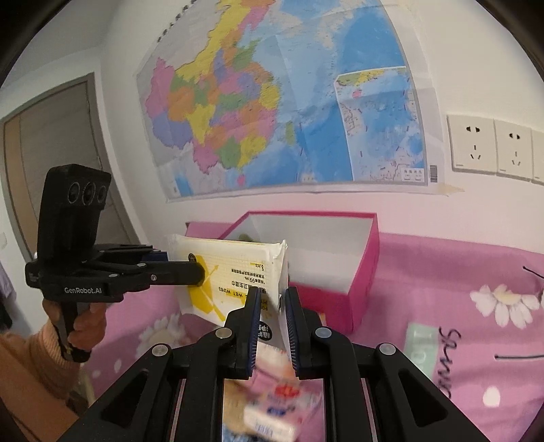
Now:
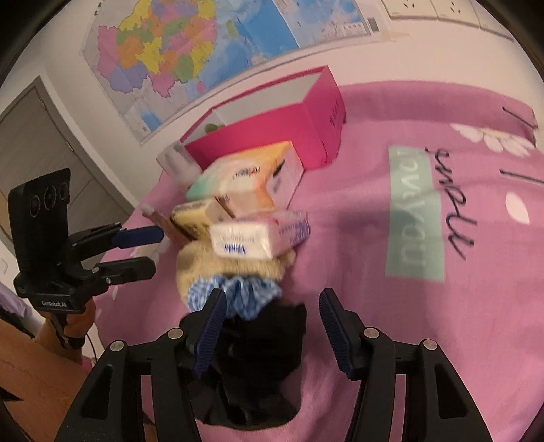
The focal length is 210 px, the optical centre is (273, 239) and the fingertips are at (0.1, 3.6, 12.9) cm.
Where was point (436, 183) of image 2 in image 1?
[435, 373]
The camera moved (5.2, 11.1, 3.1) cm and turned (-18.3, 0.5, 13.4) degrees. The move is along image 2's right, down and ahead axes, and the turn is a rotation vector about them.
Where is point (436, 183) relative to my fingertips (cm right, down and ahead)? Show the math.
Match in image 1: (435, 373)
Lens distortion: too large to triangulate
Depth by eye: about 15.6 cm
Right of the camera: about 16.1 cm
Down from the camera: about -5.6 cm
From the fingertips = (right, down, depth) - fingertips = (16.1, -5.6, 15.6) - (0.1, 3.6, 12.9) = (16.0, -9.2, 2.7) cm
Is that point where the fingertips would close? no
